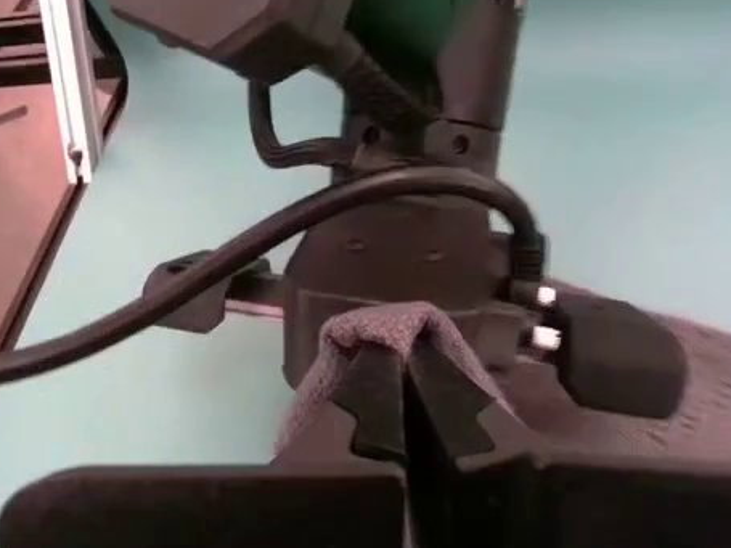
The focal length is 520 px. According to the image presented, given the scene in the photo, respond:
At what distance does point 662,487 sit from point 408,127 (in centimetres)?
12.3

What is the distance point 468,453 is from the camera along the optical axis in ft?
0.204

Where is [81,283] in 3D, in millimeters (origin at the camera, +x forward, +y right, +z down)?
(301, -170, 6)

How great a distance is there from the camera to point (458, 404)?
7.5 cm

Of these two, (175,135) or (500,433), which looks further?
(175,135)

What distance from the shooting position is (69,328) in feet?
0.935

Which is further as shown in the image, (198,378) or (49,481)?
(198,378)

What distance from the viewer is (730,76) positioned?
0.310m

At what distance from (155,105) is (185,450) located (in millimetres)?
252

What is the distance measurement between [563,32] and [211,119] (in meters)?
0.242

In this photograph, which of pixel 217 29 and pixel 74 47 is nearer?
pixel 217 29

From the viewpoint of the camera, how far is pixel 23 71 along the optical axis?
382 mm

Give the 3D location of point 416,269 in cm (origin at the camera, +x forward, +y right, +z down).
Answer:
(14.3, 1.4, -0.1)

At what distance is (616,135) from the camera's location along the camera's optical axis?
0.302 meters

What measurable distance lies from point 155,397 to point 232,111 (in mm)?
203

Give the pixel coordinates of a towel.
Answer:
(381,323)

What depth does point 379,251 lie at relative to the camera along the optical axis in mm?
144

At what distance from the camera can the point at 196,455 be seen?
24.6 centimetres
